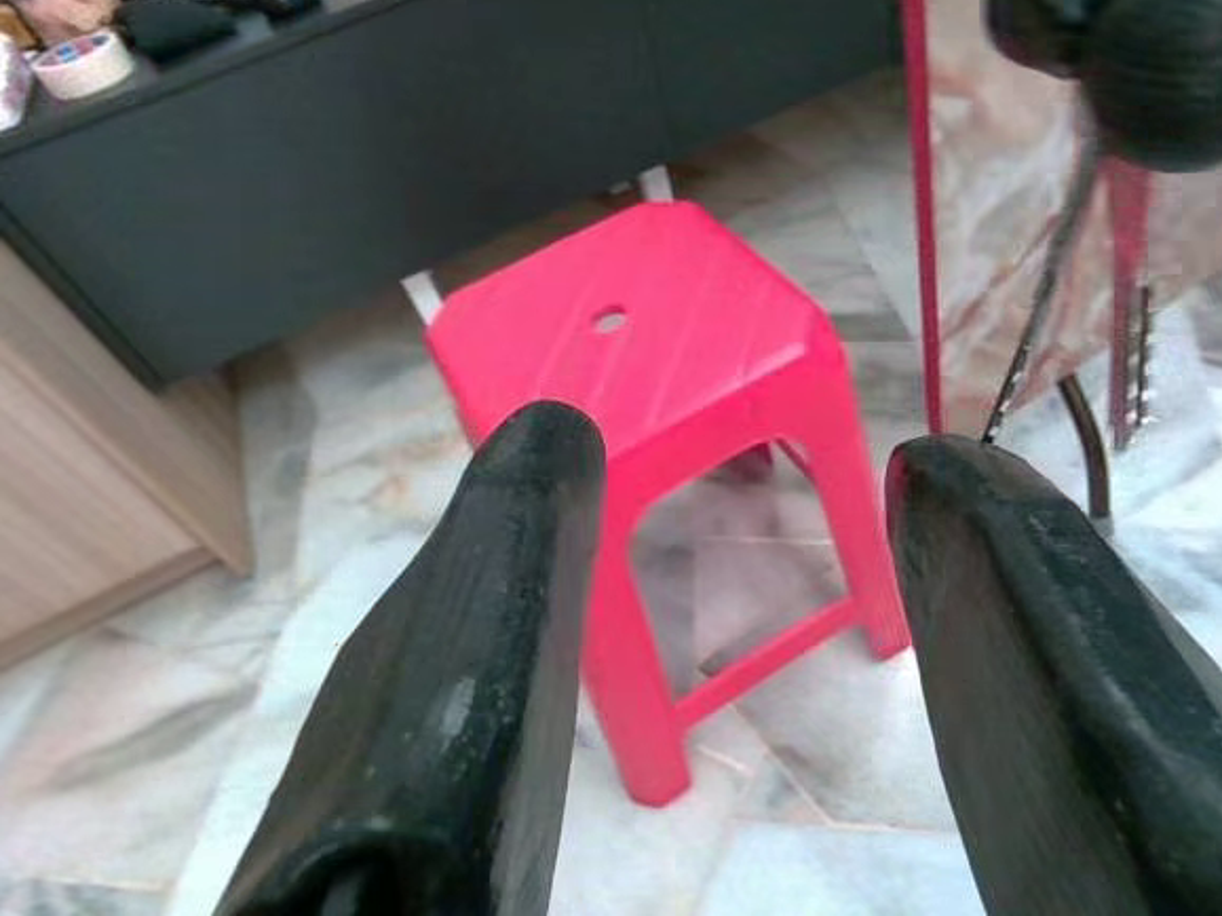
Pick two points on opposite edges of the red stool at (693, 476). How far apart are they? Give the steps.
Real span ~ 45.2 cm
Edges: (582, 230), (780, 668)
Span in the image = sqrt((780 - 582)**2 + (668 - 230)**2) = 481 px
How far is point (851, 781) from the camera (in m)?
0.829
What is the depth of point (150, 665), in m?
1.079
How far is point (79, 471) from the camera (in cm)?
95.5
